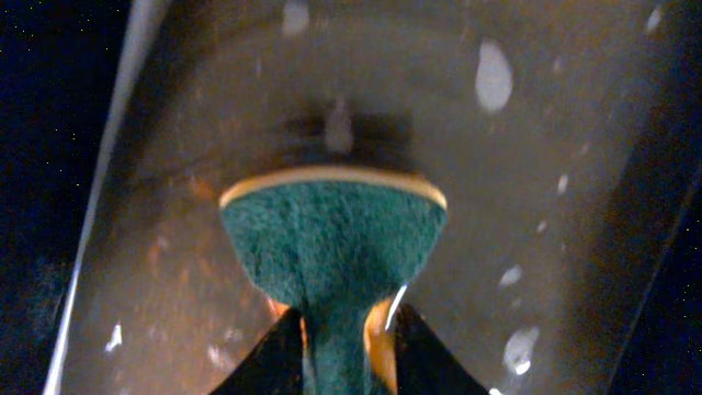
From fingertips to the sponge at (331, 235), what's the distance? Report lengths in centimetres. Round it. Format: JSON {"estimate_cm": 3}
